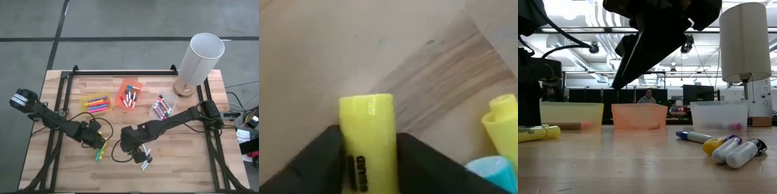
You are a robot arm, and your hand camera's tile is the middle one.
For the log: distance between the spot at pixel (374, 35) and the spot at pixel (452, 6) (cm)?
Looks like 3 cm.
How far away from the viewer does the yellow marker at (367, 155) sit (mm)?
Looks like 88 mm.
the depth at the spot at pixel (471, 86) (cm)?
11 cm or so.
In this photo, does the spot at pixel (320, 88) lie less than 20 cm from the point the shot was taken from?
Yes.
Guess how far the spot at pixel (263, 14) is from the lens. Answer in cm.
That's 9 cm.
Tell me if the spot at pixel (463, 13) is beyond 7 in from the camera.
No.
